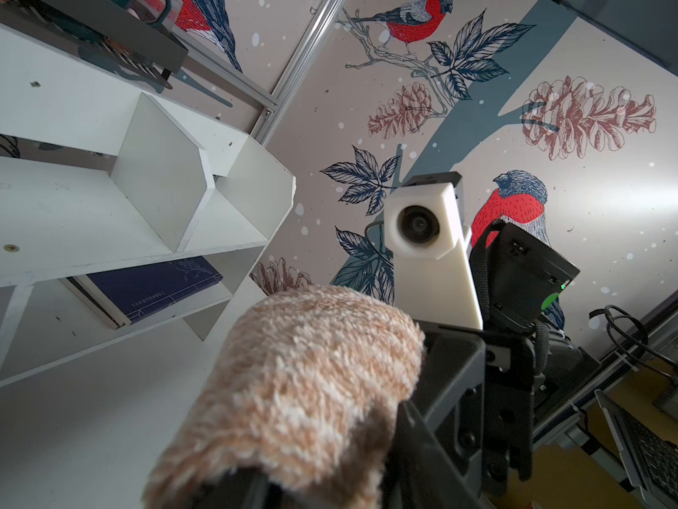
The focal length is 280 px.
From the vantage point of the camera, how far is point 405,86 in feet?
2.359

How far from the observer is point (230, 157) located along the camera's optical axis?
508mm

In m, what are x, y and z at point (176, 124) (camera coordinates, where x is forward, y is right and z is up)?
(0.323, -0.183, 0.138)

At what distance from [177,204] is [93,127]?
0.118 metres

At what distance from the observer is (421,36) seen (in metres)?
0.694

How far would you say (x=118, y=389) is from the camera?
0.426m

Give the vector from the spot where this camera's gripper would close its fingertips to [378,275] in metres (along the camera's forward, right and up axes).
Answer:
(0.692, 0.107, -0.004)

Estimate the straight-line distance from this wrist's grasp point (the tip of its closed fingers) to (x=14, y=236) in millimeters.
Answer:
298

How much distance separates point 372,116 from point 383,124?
3.6 centimetres

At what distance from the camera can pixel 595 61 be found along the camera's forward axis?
57.8 cm

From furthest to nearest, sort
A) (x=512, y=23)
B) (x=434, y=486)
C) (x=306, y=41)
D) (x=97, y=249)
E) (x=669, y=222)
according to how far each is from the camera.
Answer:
(x=306, y=41) → (x=512, y=23) → (x=669, y=222) → (x=97, y=249) → (x=434, y=486)

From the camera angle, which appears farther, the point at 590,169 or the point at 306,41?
the point at 306,41

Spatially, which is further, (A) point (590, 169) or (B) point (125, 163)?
(A) point (590, 169)

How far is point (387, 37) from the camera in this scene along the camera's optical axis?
2.373 feet

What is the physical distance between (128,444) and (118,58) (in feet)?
1.541

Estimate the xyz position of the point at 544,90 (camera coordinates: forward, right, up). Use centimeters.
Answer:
(61.4, 45.7, 34.1)

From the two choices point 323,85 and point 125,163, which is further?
point 323,85

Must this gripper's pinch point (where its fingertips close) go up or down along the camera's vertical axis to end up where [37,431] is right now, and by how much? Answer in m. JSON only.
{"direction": "down", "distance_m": 0.144}

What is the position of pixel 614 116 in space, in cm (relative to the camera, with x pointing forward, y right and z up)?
(57.5, 57.6, 26.9)

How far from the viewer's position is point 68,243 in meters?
0.257

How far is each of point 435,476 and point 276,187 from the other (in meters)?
0.475

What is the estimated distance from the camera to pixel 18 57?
0.242 metres

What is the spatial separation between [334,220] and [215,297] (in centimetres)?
41.8

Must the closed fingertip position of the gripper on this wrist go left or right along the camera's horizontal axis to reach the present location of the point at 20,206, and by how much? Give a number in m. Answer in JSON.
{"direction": "left", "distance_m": 0.281}

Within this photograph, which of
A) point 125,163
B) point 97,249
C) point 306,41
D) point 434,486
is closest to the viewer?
point 434,486

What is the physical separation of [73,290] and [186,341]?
9.09 inches

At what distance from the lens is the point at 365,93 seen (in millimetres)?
756
